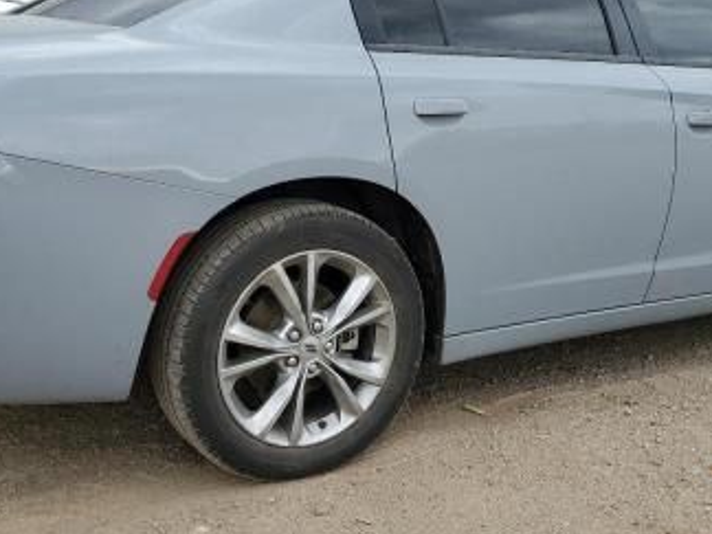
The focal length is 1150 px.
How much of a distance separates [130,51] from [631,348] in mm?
2279

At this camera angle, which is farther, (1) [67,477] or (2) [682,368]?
(2) [682,368]

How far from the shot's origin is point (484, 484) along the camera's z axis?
3157 mm

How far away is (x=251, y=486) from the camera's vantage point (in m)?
3.10

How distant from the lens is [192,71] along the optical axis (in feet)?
9.18

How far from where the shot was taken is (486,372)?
3.97 m

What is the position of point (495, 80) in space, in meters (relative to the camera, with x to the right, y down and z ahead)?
(0.40, -0.53, 3.23)

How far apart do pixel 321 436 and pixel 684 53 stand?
1728 mm

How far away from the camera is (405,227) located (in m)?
3.24

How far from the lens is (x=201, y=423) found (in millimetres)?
2909

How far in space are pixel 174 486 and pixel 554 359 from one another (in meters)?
1.58

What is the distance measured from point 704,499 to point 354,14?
1627 millimetres

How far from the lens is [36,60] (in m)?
2.67

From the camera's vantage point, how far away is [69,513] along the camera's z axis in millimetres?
2962

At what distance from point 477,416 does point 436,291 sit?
1.73ft

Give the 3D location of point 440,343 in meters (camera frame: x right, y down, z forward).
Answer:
(0.25, 0.22, 3.34)

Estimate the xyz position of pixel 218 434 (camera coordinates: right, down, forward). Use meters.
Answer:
(-0.35, 0.42, 2.94)

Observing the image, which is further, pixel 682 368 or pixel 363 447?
pixel 682 368

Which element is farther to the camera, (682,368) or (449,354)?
(682,368)

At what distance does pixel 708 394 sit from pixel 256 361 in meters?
1.69

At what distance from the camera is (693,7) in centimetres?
378
